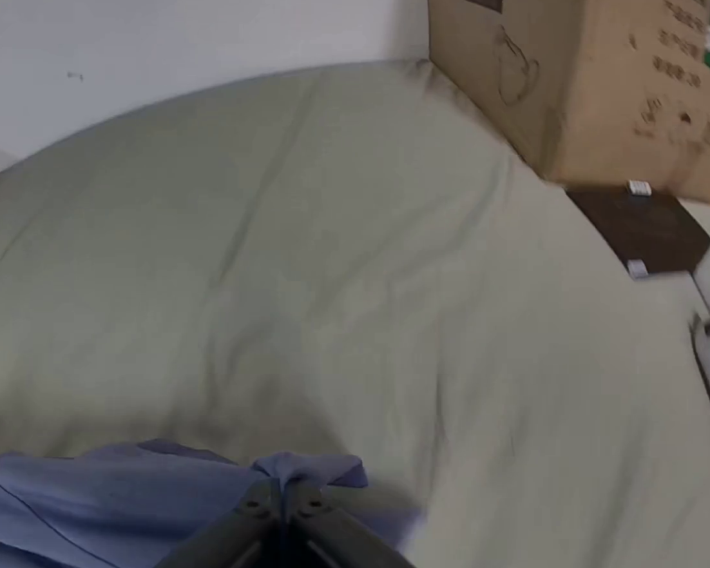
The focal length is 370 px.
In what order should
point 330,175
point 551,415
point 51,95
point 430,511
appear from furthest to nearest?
1. point 51,95
2. point 330,175
3. point 551,415
4. point 430,511

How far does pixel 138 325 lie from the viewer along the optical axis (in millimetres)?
319

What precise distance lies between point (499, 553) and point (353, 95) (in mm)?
722

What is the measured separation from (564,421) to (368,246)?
0.244 metres

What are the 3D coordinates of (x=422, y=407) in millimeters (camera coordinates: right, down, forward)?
(54, 91, 265)

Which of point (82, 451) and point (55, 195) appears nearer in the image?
point (82, 451)

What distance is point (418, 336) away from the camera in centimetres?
30.5

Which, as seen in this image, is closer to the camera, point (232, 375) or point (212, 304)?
point (232, 375)

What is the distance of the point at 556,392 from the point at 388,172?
0.325 m

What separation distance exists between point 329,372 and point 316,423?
0.044m

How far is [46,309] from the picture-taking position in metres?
0.341

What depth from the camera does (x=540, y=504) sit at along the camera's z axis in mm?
212

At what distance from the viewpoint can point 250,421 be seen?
256 mm

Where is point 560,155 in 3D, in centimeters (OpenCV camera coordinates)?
(28.1, -17.7, 43.7)

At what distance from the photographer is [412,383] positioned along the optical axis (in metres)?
0.277

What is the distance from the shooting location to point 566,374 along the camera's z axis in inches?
11.00

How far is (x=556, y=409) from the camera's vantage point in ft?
0.850
